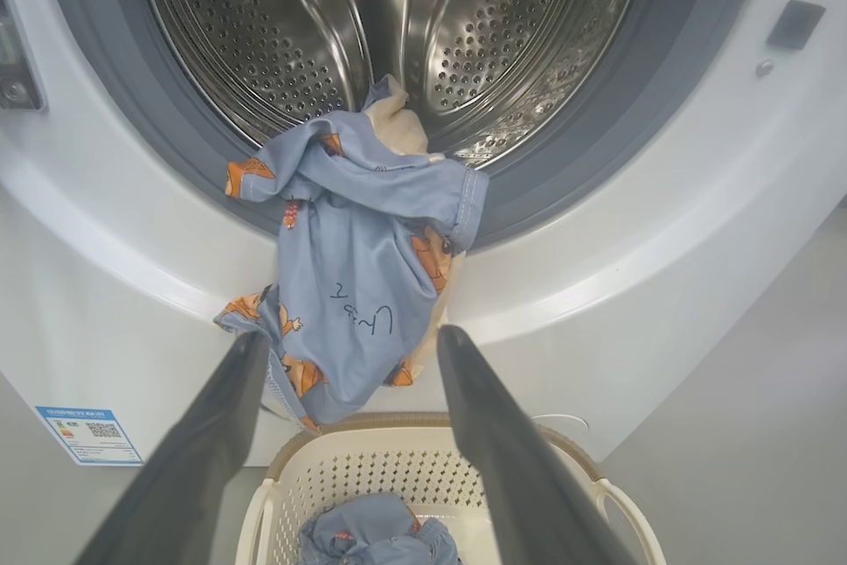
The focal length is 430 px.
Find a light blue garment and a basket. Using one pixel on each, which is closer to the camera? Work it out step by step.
Light blue garment: pixel (366, 545), depth ≈ 36.4 cm
Basket: pixel (382, 453), depth ≈ 40.7 cm
Compare the depths: 36.4 < 40.7
Closer to the camera: light blue garment
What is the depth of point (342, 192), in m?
0.23
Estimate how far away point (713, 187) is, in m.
0.26
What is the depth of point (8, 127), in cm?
22.5
